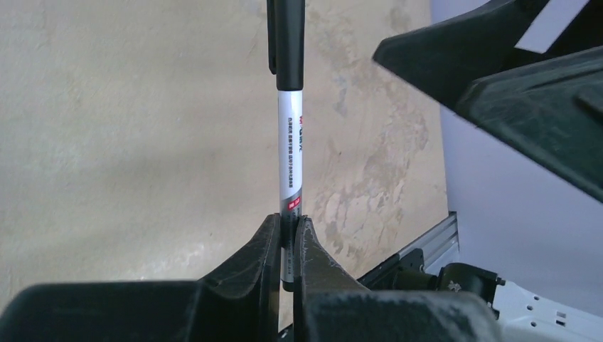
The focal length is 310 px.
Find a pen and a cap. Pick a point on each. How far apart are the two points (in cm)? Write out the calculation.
Pen: pixel (290, 153), depth ≈ 13.0 cm
Cap: pixel (287, 35), depth ≈ 11.3 cm
Difference across the image ≈ 4.2 cm
Depth difference = 13.0 - 11.3 = 1.7 cm
Straight-line distance = √(difference across the image² + depth difference²) = √(4.2² + 1.7²) = 4.5 cm
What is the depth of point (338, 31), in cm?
42.8
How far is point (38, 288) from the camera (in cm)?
3.4
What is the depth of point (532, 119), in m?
0.100
